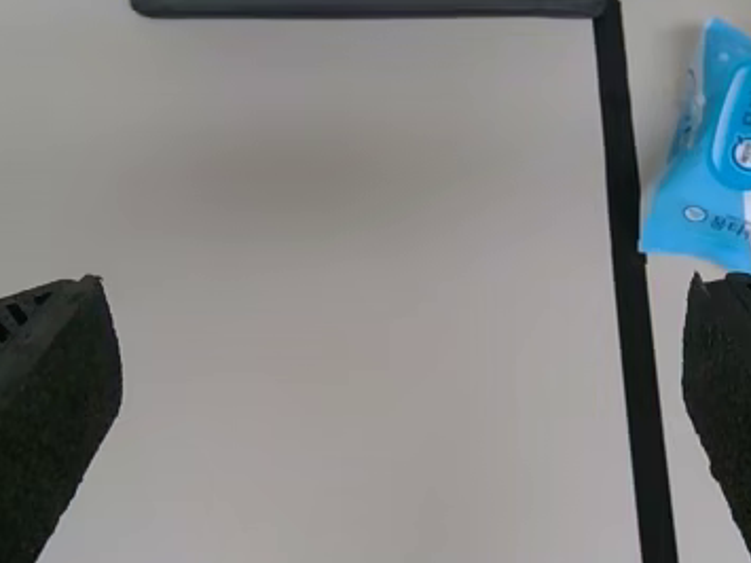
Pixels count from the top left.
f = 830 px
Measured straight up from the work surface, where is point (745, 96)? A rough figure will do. 57 millimeters
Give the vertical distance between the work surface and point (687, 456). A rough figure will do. 0 millimeters
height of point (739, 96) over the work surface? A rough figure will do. 57 millimeters
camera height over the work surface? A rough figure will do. 426 millimeters
